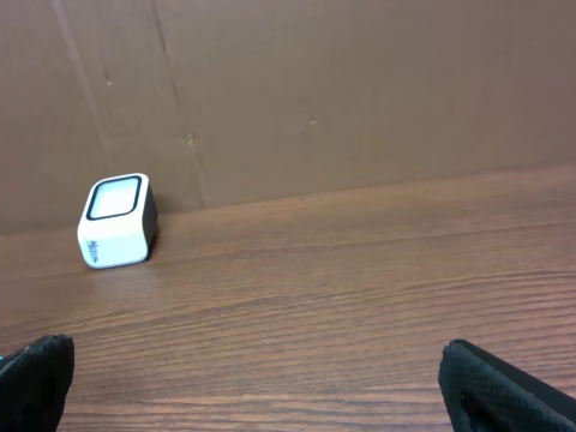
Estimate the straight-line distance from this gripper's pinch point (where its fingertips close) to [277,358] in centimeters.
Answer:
25.5

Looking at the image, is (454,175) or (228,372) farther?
(454,175)

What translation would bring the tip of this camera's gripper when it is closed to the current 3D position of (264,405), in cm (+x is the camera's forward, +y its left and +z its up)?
(20.0, 1.0, -10.9)

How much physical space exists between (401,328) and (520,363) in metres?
0.087

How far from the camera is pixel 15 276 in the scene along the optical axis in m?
0.526

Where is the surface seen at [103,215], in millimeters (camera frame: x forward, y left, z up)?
(503, 248, 1)

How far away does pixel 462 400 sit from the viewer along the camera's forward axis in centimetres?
8.8

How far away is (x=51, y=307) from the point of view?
443mm

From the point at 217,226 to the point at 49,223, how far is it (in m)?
0.341

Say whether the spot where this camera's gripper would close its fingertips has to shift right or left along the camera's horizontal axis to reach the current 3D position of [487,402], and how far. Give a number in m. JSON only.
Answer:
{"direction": "right", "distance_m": 0.047}

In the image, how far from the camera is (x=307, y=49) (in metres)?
0.536

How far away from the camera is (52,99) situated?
573mm

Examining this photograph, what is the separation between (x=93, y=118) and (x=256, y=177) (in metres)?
0.273

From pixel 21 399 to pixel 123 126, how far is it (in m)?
0.584

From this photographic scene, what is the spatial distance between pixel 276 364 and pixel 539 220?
353 millimetres

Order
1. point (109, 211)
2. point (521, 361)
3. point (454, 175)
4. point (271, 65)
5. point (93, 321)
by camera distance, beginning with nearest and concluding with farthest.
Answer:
point (521, 361) < point (93, 321) < point (109, 211) < point (271, 65) < point (454, 175)

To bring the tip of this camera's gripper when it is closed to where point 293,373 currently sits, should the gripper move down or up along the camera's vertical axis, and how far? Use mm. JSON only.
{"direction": "down", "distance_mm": 94}

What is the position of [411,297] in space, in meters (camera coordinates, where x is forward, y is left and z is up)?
(0.383, -0.117, -0.077)

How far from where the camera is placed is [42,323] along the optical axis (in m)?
0.419

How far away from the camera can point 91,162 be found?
0.618 m

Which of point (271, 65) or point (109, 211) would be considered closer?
point (109, 211)

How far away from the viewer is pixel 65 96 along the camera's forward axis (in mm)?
571

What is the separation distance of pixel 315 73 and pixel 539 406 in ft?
1.758

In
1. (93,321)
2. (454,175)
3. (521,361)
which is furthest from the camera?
(454,175)

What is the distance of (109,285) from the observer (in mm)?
473

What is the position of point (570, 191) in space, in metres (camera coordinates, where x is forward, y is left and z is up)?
(0.523, -0.358, 0.032)

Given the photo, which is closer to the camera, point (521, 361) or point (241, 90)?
point (521, 361)
